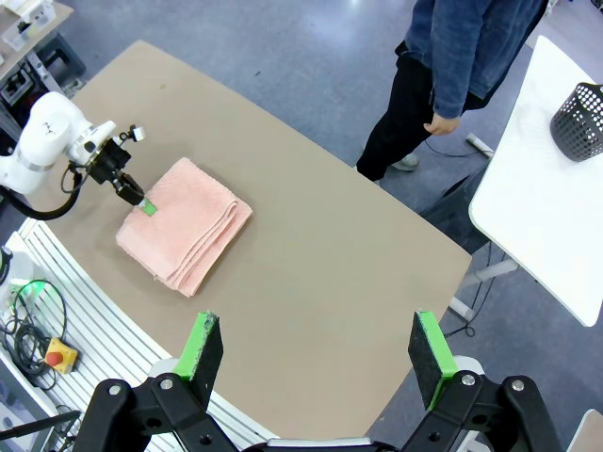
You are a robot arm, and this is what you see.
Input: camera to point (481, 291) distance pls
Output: Depth: 65.9 in.
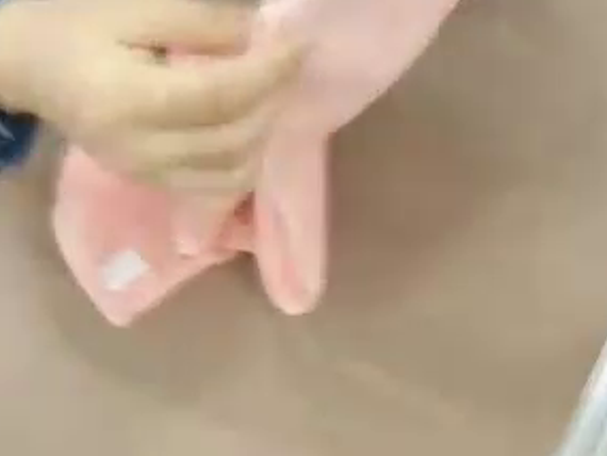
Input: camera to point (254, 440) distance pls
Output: Depth: 25.0 in.
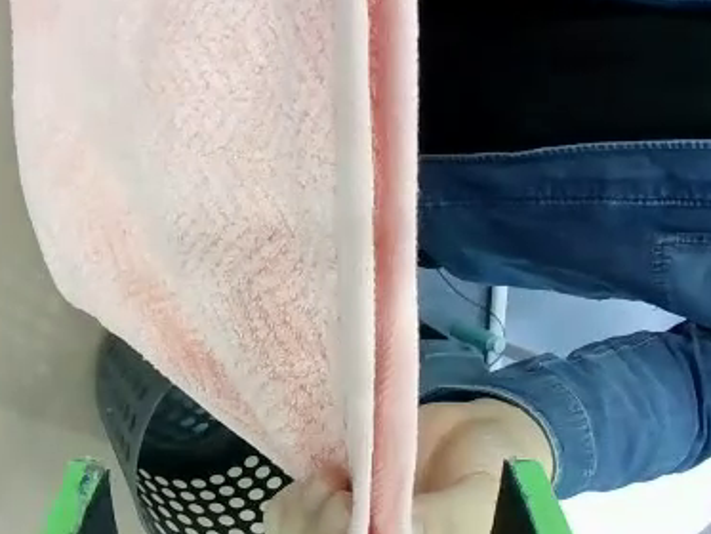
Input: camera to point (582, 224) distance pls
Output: Depth: 21.6 in.
